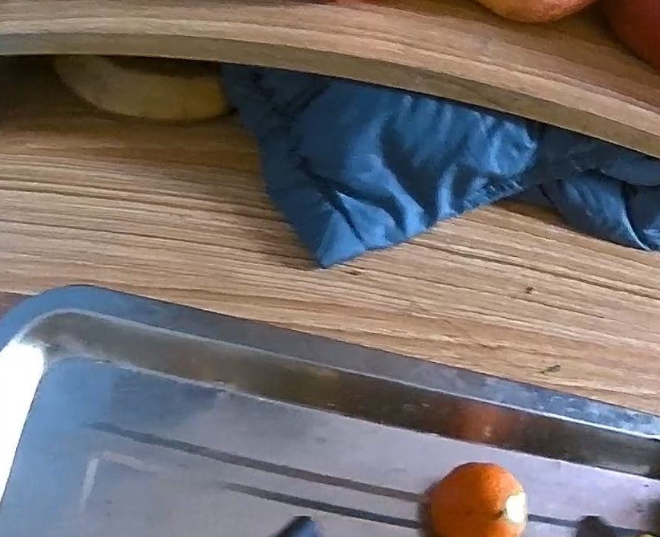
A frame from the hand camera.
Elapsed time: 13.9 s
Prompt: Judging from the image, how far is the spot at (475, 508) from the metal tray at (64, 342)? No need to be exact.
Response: About 15 centimeters, straight-line.

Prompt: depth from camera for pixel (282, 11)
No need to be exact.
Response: That's 21 centimeters.

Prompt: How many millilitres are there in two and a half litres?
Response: There are 2,500 millilitres in two and a half litres.

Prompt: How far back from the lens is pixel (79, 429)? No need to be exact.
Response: Maybe 19 centimeters.

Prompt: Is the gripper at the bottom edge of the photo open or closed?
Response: The gripper appears to be open, as its two dark tips are spread well apart.

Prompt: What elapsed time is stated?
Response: The stated elapsed time is 13.9 seconds.

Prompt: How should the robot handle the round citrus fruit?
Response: It should grasp the fruit gently around its sides, using only enough force to keep it from slipping without bruising it.

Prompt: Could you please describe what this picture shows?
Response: The picture shows a shiny metal tray holding an orange citrus fruit on a wood-grain surface, with a crumpled blue cloth and a yellowish curved object partly tucked beneath a wooden ledge on which reddish round objects are partly visible.

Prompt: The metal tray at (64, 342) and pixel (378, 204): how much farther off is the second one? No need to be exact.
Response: My estimate is 3 centimeters.

